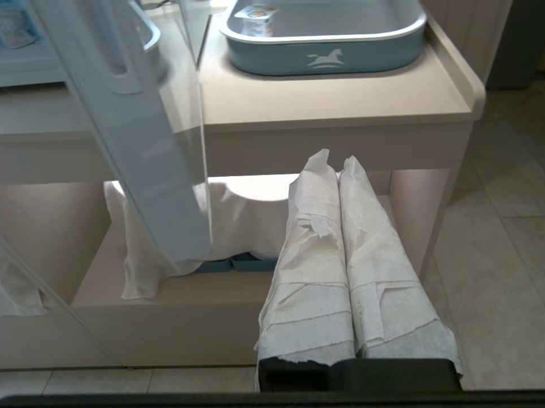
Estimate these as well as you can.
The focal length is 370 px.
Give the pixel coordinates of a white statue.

I can't spot any white statue.

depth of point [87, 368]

47.8 inches or so.

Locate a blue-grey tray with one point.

[325, 54]

